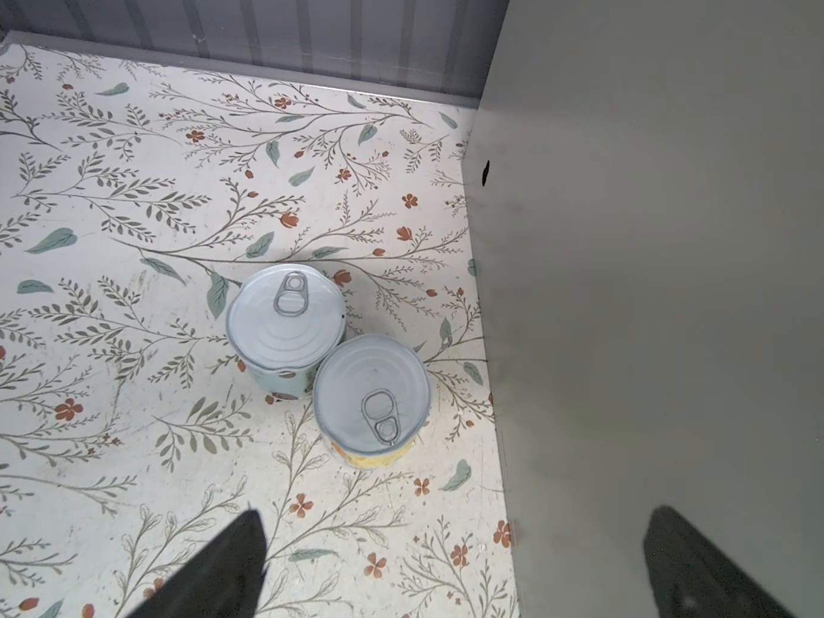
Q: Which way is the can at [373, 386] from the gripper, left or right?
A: Left
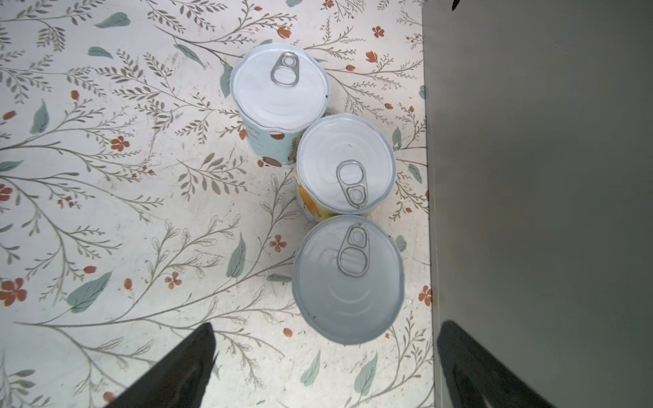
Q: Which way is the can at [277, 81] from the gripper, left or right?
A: Left
